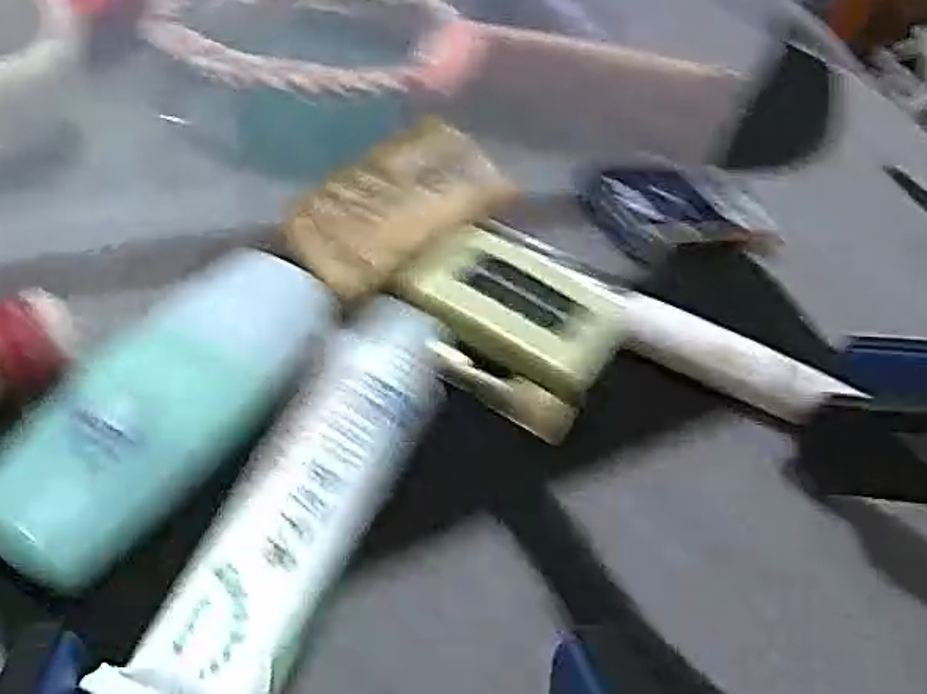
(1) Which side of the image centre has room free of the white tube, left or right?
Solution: right
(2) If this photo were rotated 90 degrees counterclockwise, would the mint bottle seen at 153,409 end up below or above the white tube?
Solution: below
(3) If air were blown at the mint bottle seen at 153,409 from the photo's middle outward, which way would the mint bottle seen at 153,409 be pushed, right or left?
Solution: left
